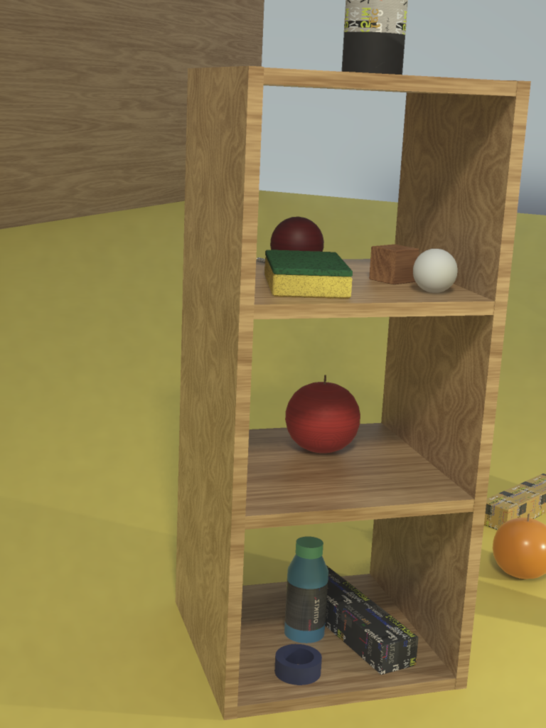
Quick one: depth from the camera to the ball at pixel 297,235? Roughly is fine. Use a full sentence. Along the camera's viewing axis, the ball at pixel 297,235 is 106 centimeters out.
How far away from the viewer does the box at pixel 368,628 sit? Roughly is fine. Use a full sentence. From the viewpoint of this photo, the box at pixel 368,628 is 110 centimeters away.
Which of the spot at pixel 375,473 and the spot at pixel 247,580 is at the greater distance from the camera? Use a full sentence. Of the spot at pixel 375,473 and the spot at pixel 247,580, the one sitting further away is the spot at pixel 247,580.
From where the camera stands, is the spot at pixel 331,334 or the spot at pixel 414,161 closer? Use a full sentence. Of the two, the spot at pixel 331,334 and the spot at pixel 414,161, the one nearest the camera is the spot at pixel 414,161.
